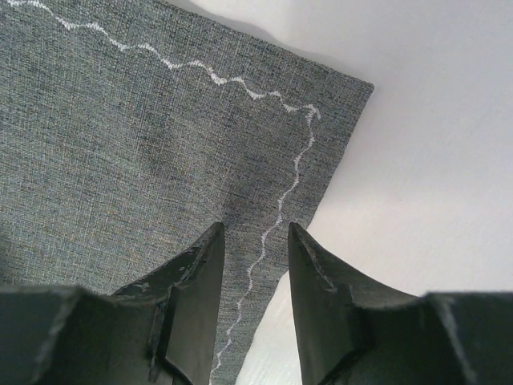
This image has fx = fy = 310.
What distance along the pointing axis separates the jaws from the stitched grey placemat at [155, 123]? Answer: 3.4cm
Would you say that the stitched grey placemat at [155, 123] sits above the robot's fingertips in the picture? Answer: yes
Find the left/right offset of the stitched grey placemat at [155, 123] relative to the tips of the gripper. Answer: 4.5cm left
